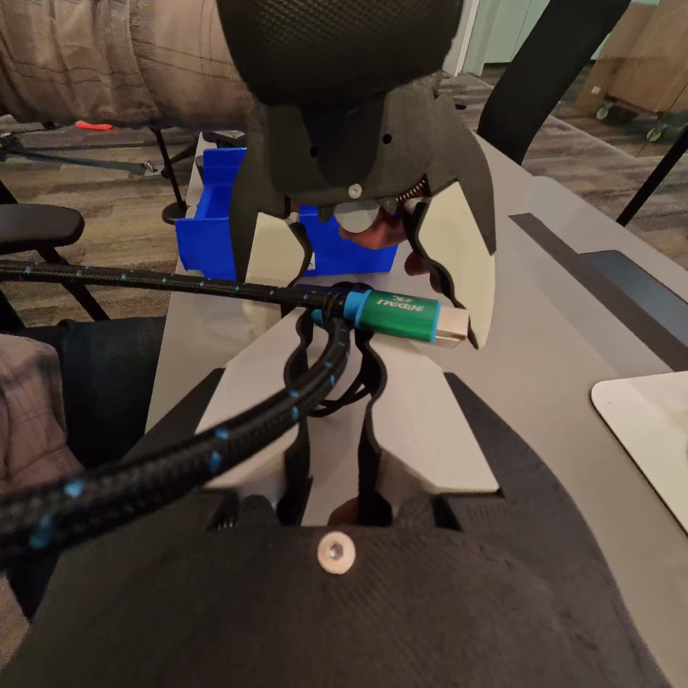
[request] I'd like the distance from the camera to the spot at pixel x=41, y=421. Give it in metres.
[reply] The spot at pixel x=41, y=421 sits about 0.290 m away.
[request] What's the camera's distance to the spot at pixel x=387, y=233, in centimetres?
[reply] Depth: 19.7 cm.
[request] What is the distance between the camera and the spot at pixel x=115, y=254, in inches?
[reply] Roughly 61.6 in from the viewpoint.
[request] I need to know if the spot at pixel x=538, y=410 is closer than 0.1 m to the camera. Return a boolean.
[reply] false
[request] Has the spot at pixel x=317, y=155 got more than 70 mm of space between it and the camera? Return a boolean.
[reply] true
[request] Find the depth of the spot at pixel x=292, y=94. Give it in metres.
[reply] Depth: 0.060 m.
